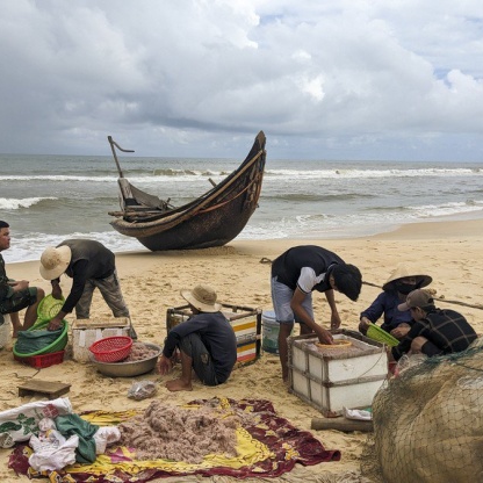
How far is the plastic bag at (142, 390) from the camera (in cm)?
471.5
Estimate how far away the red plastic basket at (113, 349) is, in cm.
528.3
